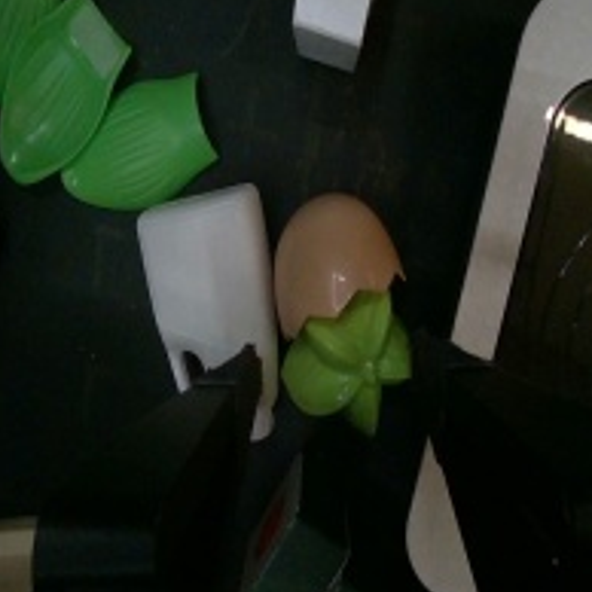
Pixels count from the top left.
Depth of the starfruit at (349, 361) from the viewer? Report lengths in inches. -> about 5.7 inches
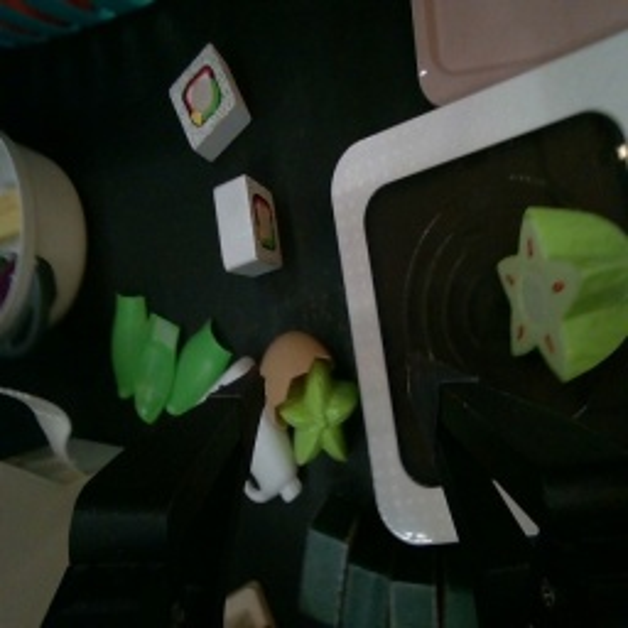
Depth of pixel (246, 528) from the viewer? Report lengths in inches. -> about 9.7 inches
